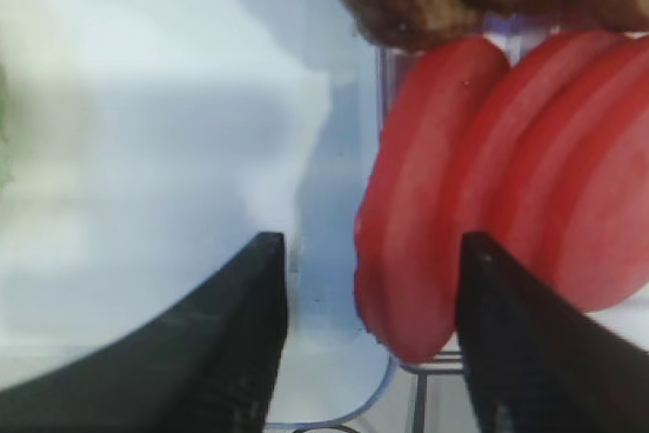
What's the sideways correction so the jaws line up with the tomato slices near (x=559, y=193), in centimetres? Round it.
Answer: Right: 4 cm
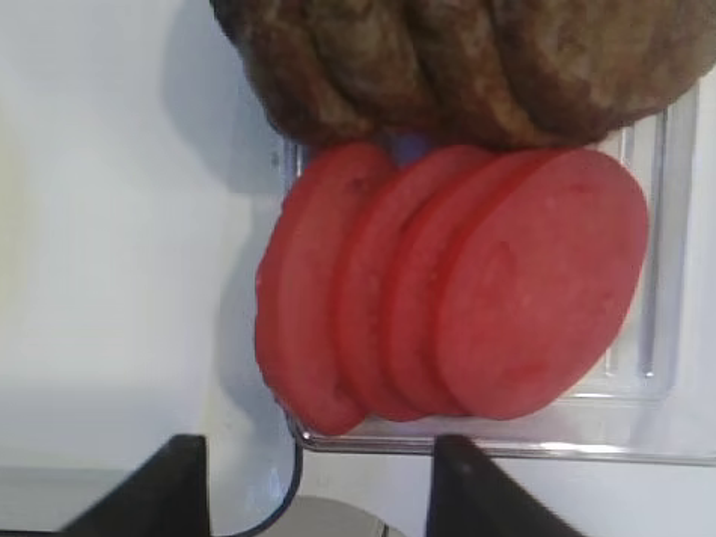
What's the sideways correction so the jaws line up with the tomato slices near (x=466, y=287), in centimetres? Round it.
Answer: Right: 4 cm
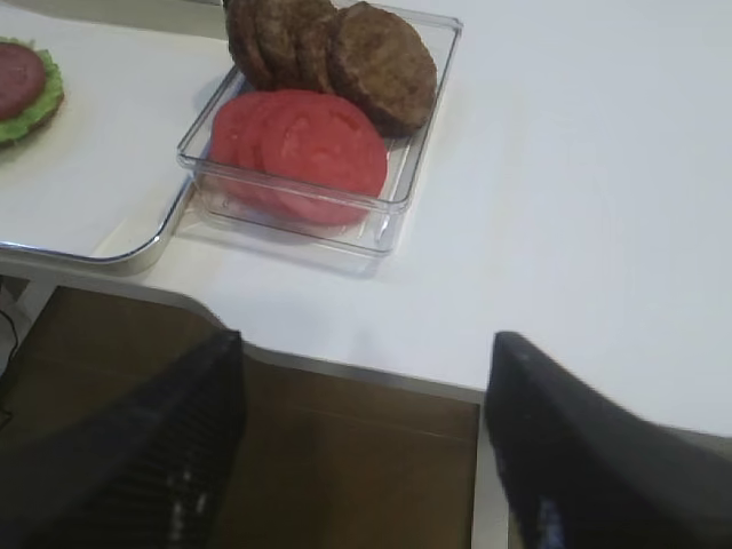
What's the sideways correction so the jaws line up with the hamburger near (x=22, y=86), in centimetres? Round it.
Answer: Left: 22 cm
